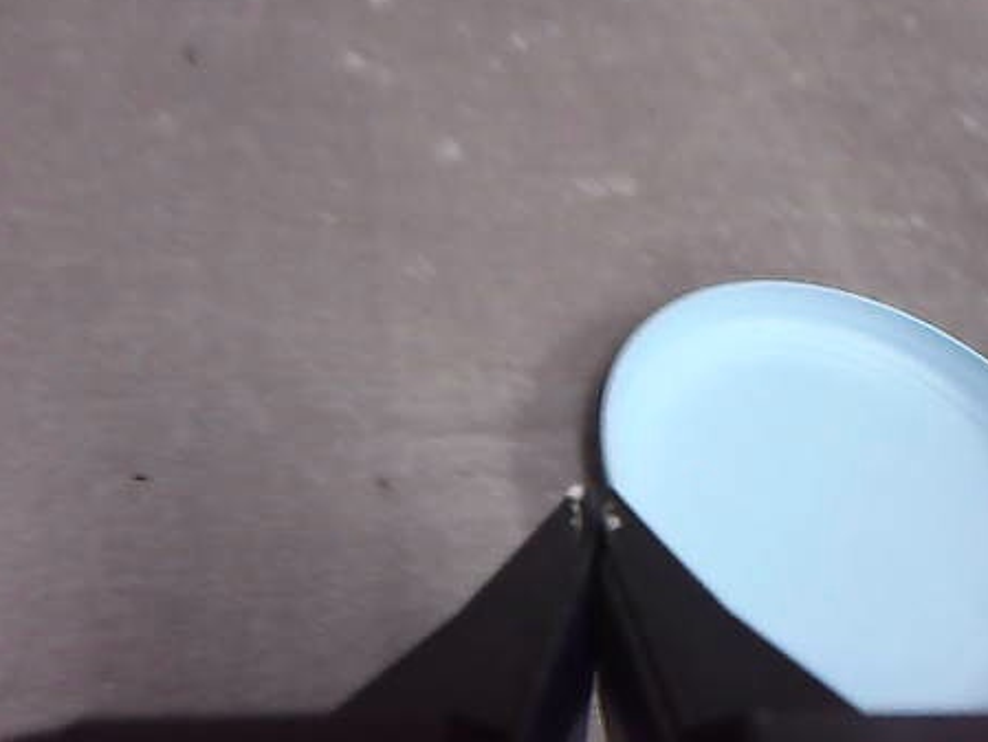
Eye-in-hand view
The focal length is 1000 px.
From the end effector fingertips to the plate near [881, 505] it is 27.4 cm.
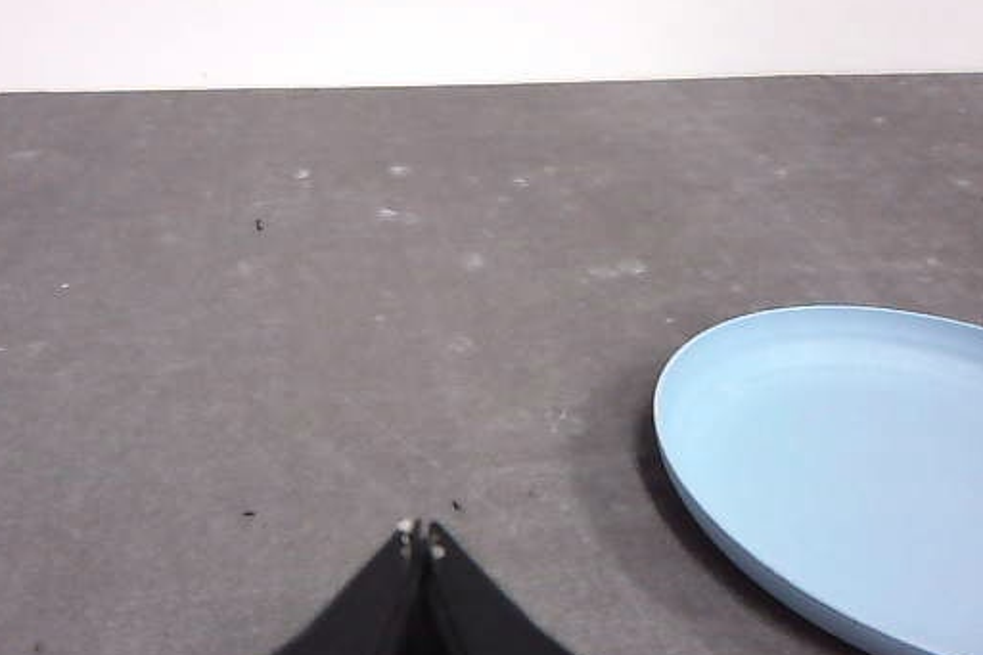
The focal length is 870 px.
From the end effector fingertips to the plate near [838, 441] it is 26.5 cm.
